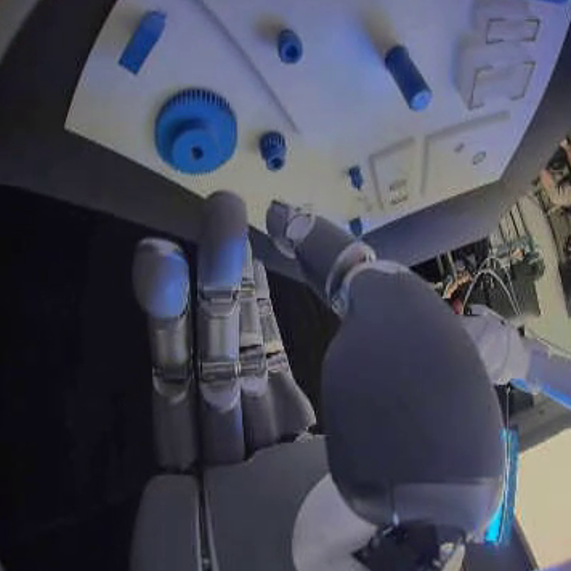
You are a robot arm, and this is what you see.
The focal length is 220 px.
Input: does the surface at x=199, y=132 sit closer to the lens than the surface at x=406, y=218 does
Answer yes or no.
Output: yes
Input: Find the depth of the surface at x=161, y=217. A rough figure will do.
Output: 23 cm
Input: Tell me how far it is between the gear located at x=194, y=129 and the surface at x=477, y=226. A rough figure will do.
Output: 64 cm
